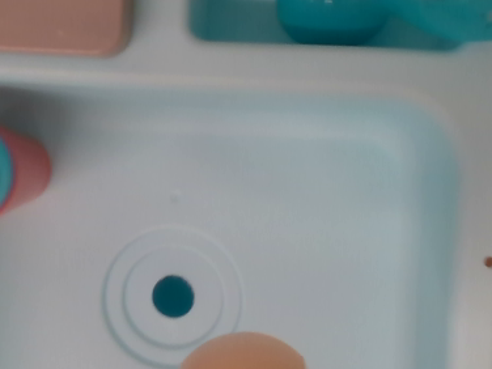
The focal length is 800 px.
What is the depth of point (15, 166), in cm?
28.2
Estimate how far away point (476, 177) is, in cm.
26.5
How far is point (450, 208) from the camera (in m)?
0.275
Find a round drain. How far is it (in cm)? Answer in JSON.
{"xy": [173, 287], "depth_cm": 33.7}
